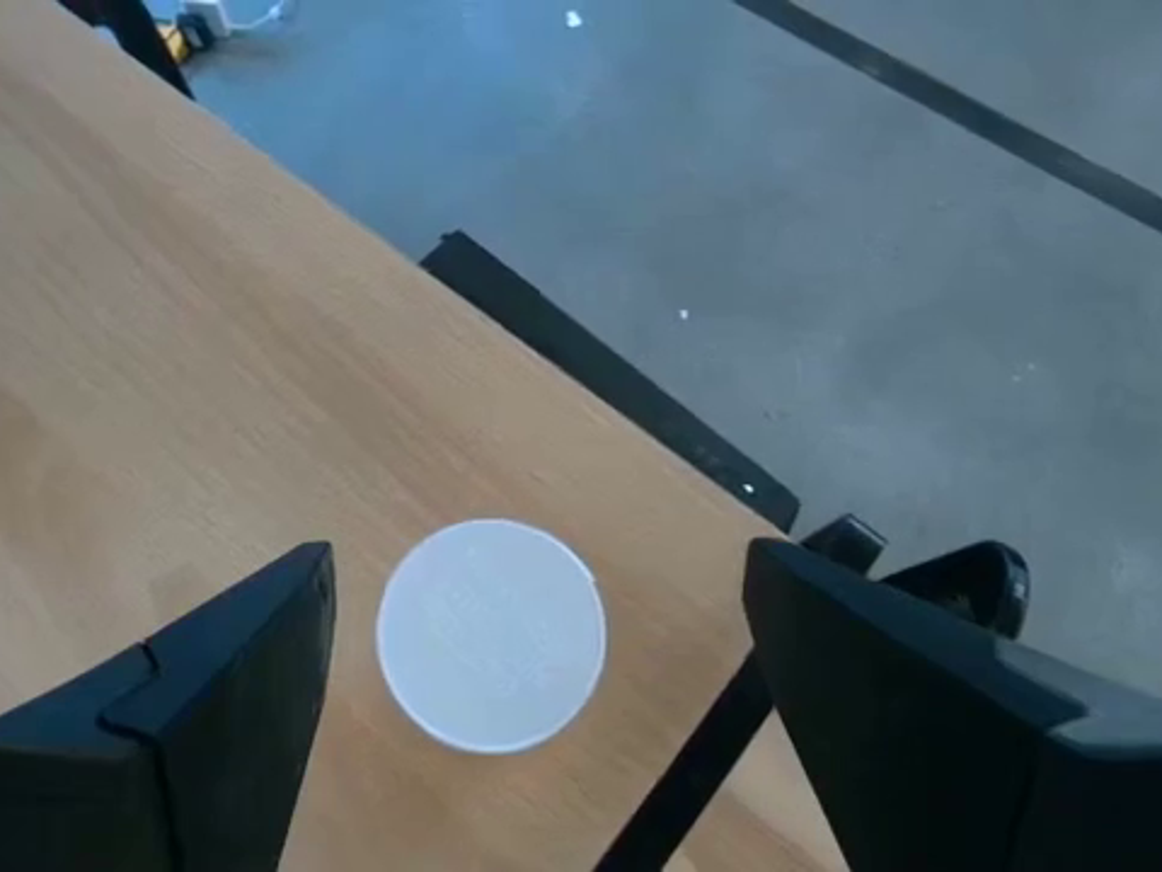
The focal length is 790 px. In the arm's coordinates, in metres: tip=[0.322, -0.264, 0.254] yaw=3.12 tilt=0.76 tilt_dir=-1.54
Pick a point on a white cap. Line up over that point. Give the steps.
White cap: at (492, 626)
Spot straight below the gripper: (545, 626)
Offset right in the picture: about -0.011 m
Offset up in the picture: about 0.001 m
Picture right, in the arm's axes = (cos(yaw), sin(yaw)) = (cos(3.12), sin(3.12)) = (-1.000, 0.022)
Picture up, in the arm's axes = (-sin(yaw), cos(yaw)) = (-0.022, -1.000)
Move = offset right * picture right + offset up * picture up = -0.011 * (-1.000, 0.022) + 0.001 * (-0.022, -1.000) = (0.011, -0.001) m
Target = tip + move = (0.322, -0.264) + (0.011, -0.001) = (0.333, -0.265) m
Length of the move = sqrt(0.011^2 + (-0.001)^2) = 0.011 m
Lined up already (within 0.02 m)? 0.011 < 0.02, so yes
